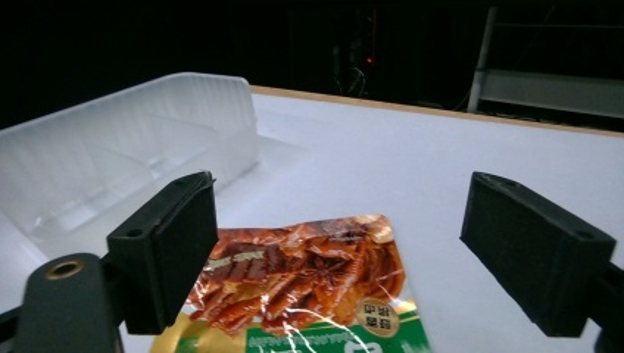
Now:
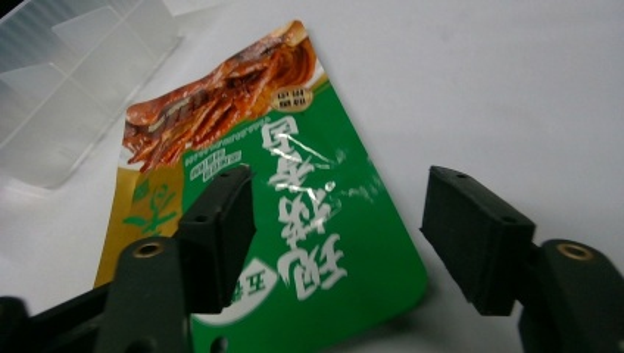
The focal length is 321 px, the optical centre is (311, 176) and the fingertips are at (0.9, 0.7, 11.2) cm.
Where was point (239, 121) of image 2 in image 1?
[319, 319]
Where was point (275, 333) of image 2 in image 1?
out of view
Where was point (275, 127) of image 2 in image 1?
[361, 350]
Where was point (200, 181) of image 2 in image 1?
out of view
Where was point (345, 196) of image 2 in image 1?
out of view
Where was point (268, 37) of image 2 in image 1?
[352, 219]
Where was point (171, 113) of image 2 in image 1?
[239, 261]
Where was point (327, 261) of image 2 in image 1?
out of view
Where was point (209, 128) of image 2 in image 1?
[285, 311]
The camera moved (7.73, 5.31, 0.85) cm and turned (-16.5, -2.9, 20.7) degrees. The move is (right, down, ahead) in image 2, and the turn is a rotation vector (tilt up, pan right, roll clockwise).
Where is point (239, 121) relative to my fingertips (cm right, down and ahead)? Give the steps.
Match in image 1: (319, 319)
Lens distortion: small
Corrected for the turn = (319, 319) rotated by (16.5, 2.9, -20.7) degrees = (365, 207)
Parallax in x = 365 - 239 = 126 px
Pixels from centre = 365 - 311 = 54 px
Depth = (focal length * move right - pixels from centre * move ahead) / parallax = (321 * 7.73 - 54 * 0.85) / 126 = (2481.33 - 45.9) / 126 = 2435.43 / 126 = 19.3 cm
Right of the camera = (x - centre x) * depth / focal length = (239 - 311) * 19.3 / 321 = -4.3 cm
Down from the camera = (y - centre y) * depth / focal length = (121 - 176) * 19.3 / 321 = -3.3 cm
Offset = (right, down, depth) - fingertips = (-4.3, -3.3, 19.3) - (0.9, 0.7, 11.2) = (-5.2, -4.0, 8.1) cm
Would the fingertips close on that exact spot? no
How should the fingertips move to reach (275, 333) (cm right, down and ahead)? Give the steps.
Match in image 1: out of view, so can't triangulate
Estimated depth: about 11.9 cm
Right of the camera = (x - centre x) * depth / focal length = (275 - 311) * 11.9 / 321 = -1.3 cm
Down from the camera = (y - centre y) * depth / focal length = (333 - 176) * 11.9 / 321 = 5.8 cm
Offset = (right, down, depth) - fingertips = (-1.3, 5.8, 11.9) - (0.9, 0.7, 11.2) = (-2.2, 5.1, 0.7) cm
Would the fingertips close on that exact spot? no
